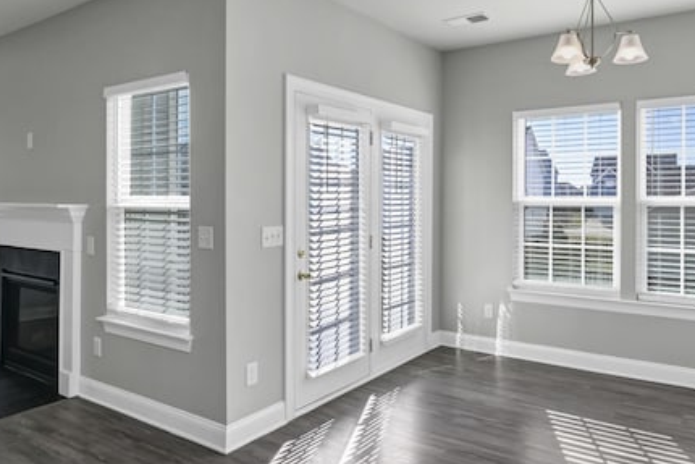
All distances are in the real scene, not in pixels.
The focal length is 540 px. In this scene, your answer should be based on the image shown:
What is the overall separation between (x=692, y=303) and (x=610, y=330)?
2.18 ft

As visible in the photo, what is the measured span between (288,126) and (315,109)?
273 mm

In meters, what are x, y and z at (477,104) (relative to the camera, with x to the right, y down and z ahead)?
(1.24, -1.21, 5.02)

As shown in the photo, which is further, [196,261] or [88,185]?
[88,185]

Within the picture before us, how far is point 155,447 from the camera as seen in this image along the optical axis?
10.8 ft

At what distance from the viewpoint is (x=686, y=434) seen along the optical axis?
3231mm

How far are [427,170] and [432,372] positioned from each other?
5.97 ft

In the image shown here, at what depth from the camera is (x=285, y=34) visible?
3.50 meters

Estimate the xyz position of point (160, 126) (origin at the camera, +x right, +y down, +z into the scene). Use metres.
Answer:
(-1.20, -0.69, 3.64)

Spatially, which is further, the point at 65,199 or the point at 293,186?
the point at 65,199

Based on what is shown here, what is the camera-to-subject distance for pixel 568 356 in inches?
180

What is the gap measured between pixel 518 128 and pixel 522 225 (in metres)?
0.88

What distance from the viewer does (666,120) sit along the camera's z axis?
13.3ft

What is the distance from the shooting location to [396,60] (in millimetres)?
4579

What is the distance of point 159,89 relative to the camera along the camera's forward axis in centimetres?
357

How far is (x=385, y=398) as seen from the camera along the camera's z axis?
399 centimetres

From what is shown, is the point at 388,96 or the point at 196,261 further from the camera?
the point at 388,96

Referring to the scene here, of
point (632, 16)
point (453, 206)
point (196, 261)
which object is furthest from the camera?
point (453, 206)

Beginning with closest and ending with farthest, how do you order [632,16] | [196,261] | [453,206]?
[196,261] → [632,16] → [453,206]

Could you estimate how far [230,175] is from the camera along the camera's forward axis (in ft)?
10.4

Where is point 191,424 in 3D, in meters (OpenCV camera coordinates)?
(-0.91, 1.14, 3.38)

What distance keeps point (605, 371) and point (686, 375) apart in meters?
0.60

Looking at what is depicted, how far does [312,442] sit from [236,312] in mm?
890
